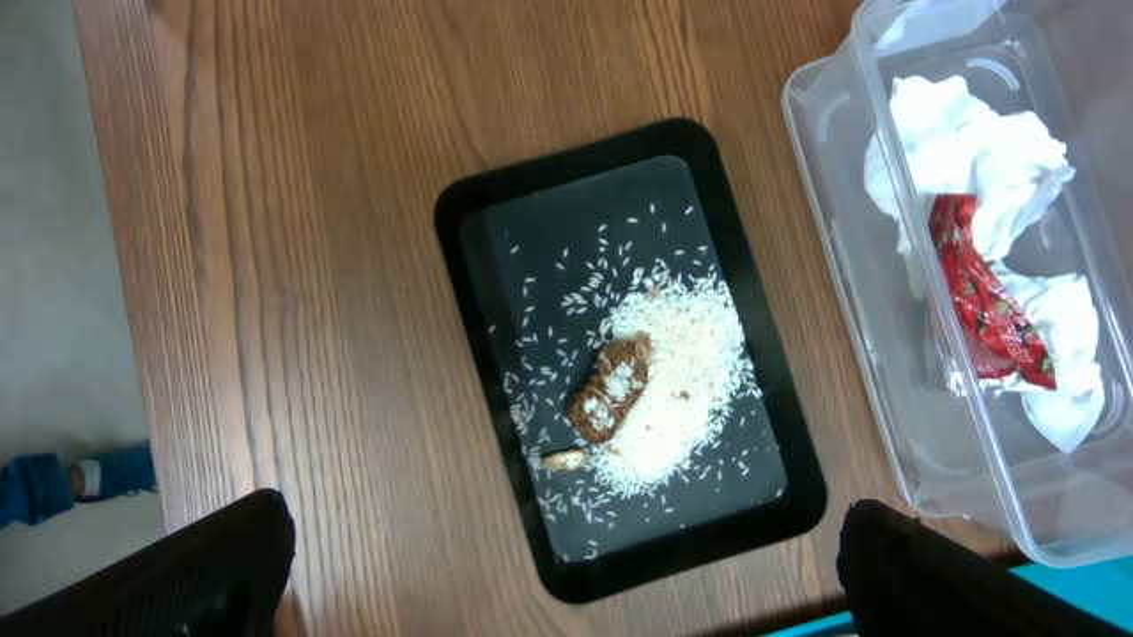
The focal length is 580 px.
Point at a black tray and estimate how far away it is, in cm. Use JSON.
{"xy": [639, 184], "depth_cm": 40.0}
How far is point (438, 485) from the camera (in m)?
0.388
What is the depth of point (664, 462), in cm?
38.7
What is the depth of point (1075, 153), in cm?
39.8
